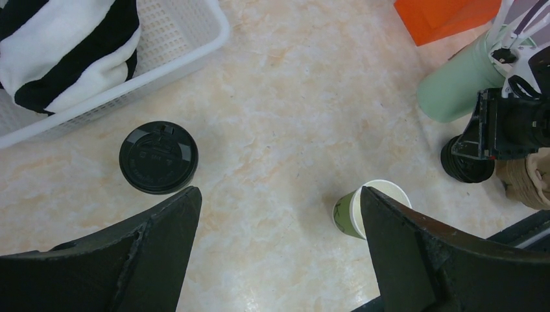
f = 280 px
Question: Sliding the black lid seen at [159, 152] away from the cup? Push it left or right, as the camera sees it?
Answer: left

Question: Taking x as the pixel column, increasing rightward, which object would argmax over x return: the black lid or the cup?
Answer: the cup

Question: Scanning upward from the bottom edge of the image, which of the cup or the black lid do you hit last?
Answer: the black lid

